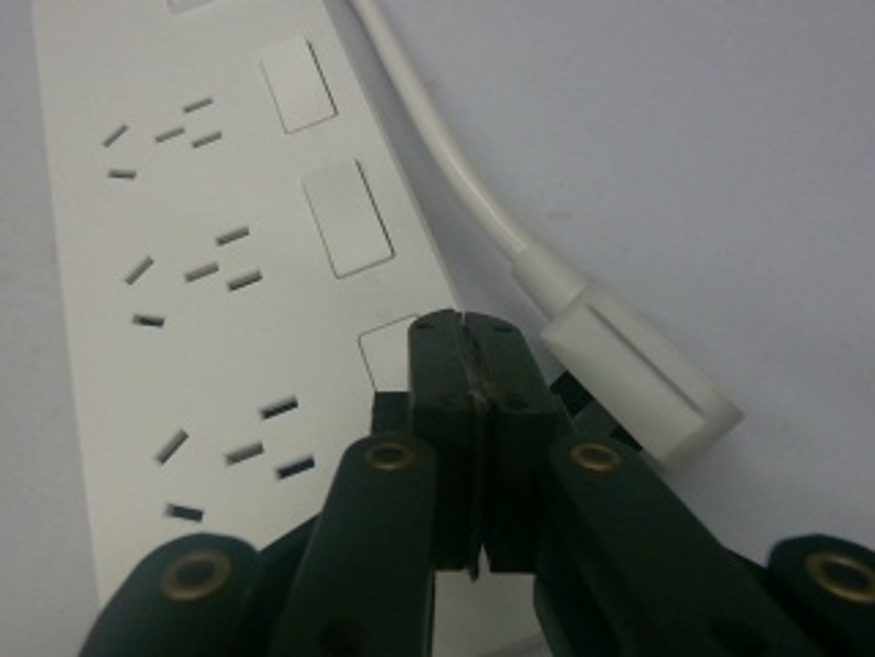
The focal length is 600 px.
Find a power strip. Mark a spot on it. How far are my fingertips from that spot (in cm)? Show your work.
Where the fingertips would meet: at (453, 362), depth ≈ 11.2 cm
Power strip: at (252, 272), depth ≈ 13.3 cm
Forward = object depth - fingertip depth = 13.3 - 11.2 = 2.1 cm
Right of the fingertips ≈ -4.3 cm
Down from the fingertips ≈ -1.9 cm
Distance = √(forward² + right² + down²) = √(2.1² + (-4.3)² + (-1.9)²) = 5.1 cm
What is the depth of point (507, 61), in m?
0.179
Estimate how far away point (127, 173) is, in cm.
15.1
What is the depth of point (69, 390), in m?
0.155
